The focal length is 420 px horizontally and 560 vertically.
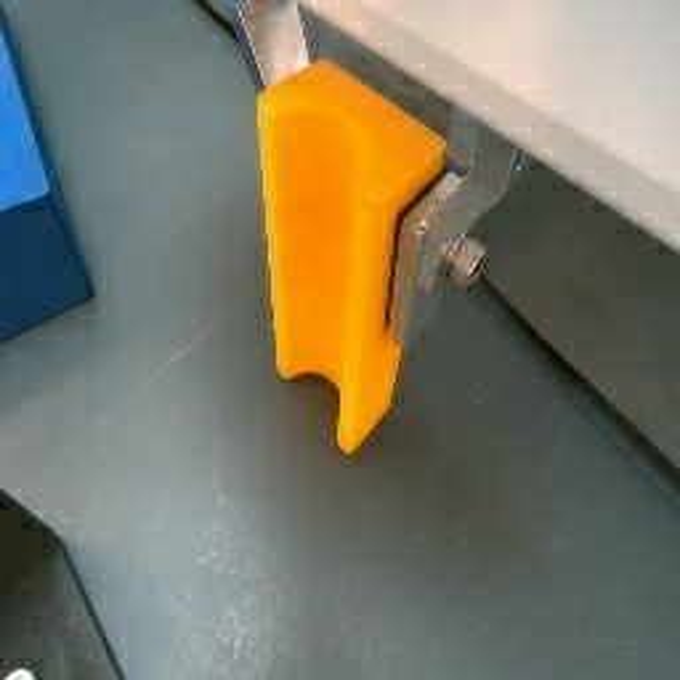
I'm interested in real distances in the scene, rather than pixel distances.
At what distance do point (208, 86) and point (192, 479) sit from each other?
212mm

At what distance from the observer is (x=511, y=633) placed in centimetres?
15.6

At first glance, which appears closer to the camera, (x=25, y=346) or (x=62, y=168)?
(x=25, y=346)

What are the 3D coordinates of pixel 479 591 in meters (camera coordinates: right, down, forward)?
(0.058, 0.074, 0.161)

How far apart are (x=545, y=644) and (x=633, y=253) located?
0.134 metres

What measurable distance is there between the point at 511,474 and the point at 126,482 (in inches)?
6.45

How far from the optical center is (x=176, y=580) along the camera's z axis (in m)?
0.153

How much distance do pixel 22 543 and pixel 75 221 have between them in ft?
0.453

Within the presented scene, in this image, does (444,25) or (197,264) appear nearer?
(444,25)

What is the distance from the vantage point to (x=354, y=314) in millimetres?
126

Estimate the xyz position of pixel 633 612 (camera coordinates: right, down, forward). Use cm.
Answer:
(11.9, 8.1, 16.3)

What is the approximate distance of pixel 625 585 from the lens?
0.548 ft

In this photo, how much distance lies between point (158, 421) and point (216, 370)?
30 mm

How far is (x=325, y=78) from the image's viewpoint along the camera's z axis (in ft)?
0.392

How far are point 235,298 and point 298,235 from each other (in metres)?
0.082

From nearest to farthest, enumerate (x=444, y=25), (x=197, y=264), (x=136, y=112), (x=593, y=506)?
1. (x=444, y=25)
2. (x=593, y=506)
3. (x=197, y=264)
4. (x=136, y=112)

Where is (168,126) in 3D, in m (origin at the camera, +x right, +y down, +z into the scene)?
(-0.105, -0.103, 0.264)

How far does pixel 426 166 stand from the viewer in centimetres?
10.6

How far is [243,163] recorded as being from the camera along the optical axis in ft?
0.836

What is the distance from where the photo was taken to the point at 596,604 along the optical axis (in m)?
0.163

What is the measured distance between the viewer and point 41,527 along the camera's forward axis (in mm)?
141

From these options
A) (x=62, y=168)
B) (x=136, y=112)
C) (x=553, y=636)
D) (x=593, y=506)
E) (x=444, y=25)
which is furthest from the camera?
(x=136, y=112)

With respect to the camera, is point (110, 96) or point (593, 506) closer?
point (593, 506)
